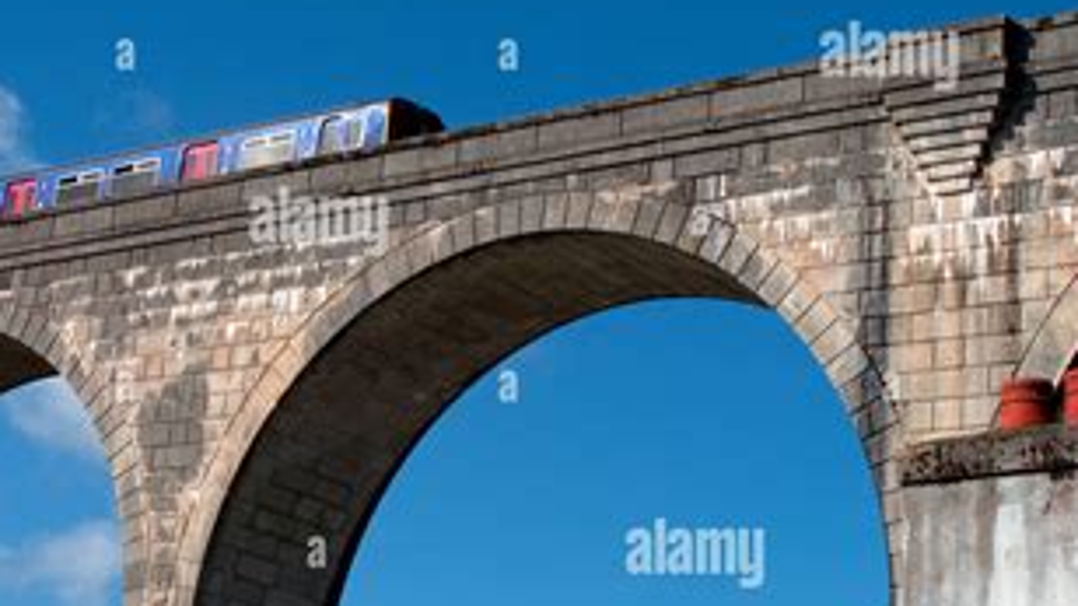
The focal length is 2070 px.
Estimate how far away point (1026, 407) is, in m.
9.852
